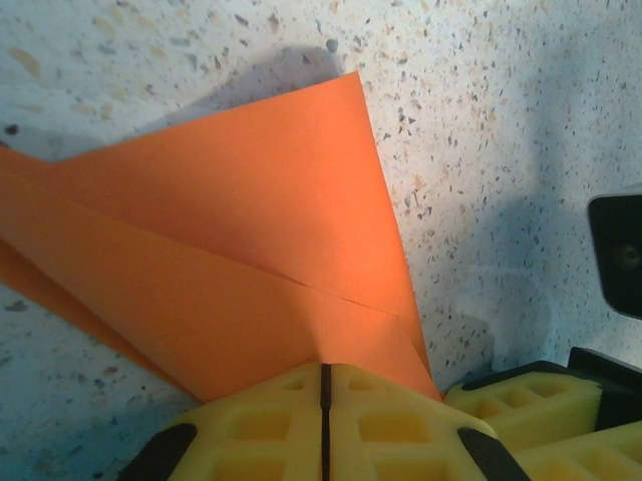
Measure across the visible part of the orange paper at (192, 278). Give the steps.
Actual size ~ 7.8 cm
Endpoints: (50, 309), (398, 235)
Size in pixels = sqrt((398 - 50)**2 + (309 - 235)**2) = 356 px
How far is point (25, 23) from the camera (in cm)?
5.6
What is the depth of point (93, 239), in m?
0.06
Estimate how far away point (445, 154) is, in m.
0.12
